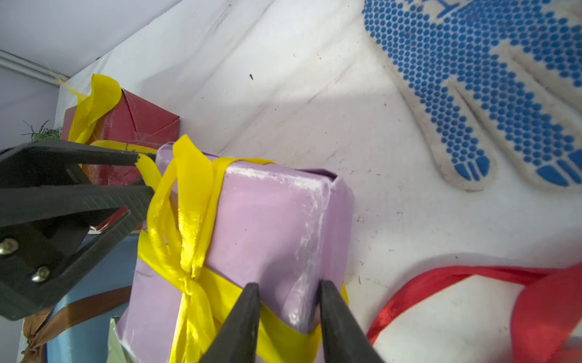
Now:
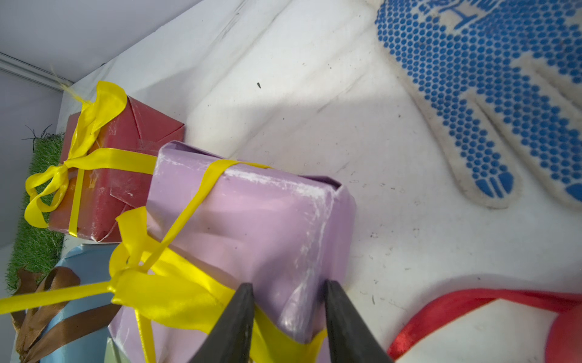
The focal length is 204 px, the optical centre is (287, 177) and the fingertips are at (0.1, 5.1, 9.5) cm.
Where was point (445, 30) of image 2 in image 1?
[428, 19]
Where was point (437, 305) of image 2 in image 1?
[417, 282]
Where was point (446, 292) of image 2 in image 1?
[426, 270]
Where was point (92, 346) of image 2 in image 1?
[96, 329]
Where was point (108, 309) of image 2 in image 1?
[111, 295]
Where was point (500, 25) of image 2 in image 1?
[480, 13]
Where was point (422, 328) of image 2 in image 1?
[402, 303]
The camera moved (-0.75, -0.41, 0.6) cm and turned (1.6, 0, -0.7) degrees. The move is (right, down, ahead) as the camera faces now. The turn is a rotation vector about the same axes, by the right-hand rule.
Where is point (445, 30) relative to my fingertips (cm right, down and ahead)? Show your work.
Same point in image 1: (428, 19)
Lens distortion: small
Without the rotation = (428, 19) rotated by (-1.6, 0, 0.7) degrees = (427, 30)
Disparity in x = 427 - 445 = -18 px
Pixels from centre = 427 - 287 = 140 px
Depth = (focal length * move right - pixels from centre * move ahead) / disparity = (204 * (-0.75) - 140 * 0.6) / (-18) = (-153 - 84) / (-18) = -237 / (-18) = 13.2 cm
Right of the camera ~ 10.3 cm
Down from the camera ~ -8.9 cm
From the fingertips = (right, down, depth) - fingertips = (10.3, -8.9, 13.2) - (0.1, 5.1, 9.5) = (10.2, -14.0, 3.7) cm
Between the fingers? no
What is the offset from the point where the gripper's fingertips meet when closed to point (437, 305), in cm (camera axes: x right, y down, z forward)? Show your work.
Same point in image 1: (417, 282)
Lens distortion: small
Without the rotation = (417, 282) rotated by (-1.6, 0, 0.7) degrees = (418, 291)
Disparity in x = 418 - 437 = -19 px
Pixels from centre = 418 - 287 = 131 px
Depth = (focal length * move right - pixels from centre * move ahead) / disparity = (204 * (-0.75) - 131 * 0.6) / (-19) = (-153 - 78.6) / (-19) = -231.6 / (-19) = 12.2 cm
Right of the camera ~ 9.0 cm
Down from the camera ~ 7.2 cm
From the fingertips = (right, down, depth) - fingertips = (9.0, 7.2, 12.2) - (0.1, 5.1, 9.5) = (8.9, 2.1, 2.7) cm
Between the fingers? no
